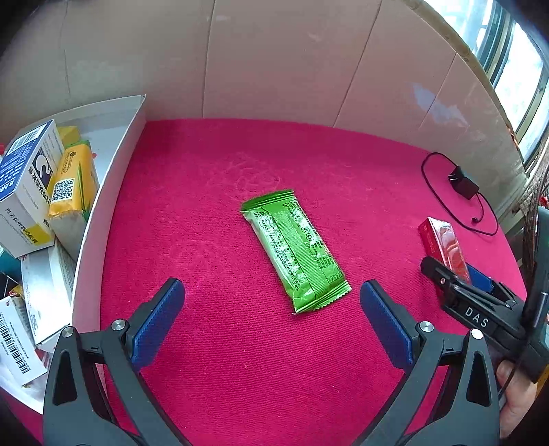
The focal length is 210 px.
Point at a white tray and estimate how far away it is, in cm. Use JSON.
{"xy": [113, 192], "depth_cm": 13.2}
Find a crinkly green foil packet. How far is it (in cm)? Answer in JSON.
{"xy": [295, 254], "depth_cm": 14.1}
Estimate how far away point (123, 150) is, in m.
0.14
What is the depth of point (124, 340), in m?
0.06
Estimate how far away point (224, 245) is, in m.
0.15
